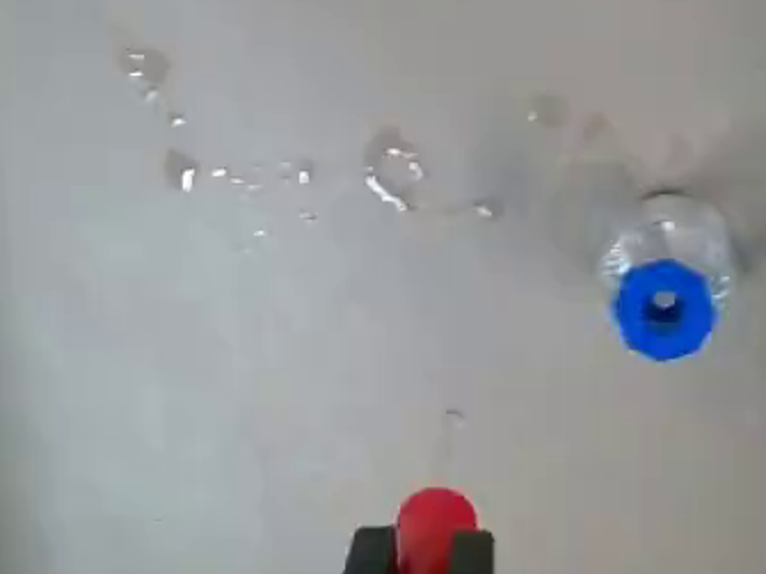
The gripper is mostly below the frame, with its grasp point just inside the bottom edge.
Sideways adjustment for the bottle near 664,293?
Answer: 7.8 cm to the right.
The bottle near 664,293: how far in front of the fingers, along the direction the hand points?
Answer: 18.0 cm.
